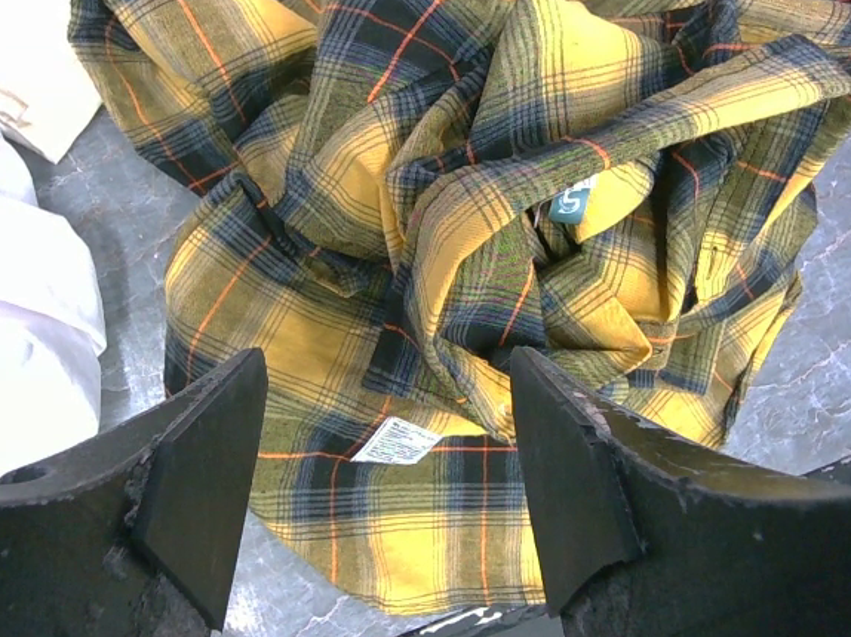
<question>Question for the scene: gripper goes 8.4 cm ahead in its facing direction — is the fabric at <380, 122> still beyond it?</question>
<answer>Yes.</answer>
<question>would 8.4 cm of forward travel leave the gripper short of the small white label at <401, 442></question>
<answer>No.</answer>
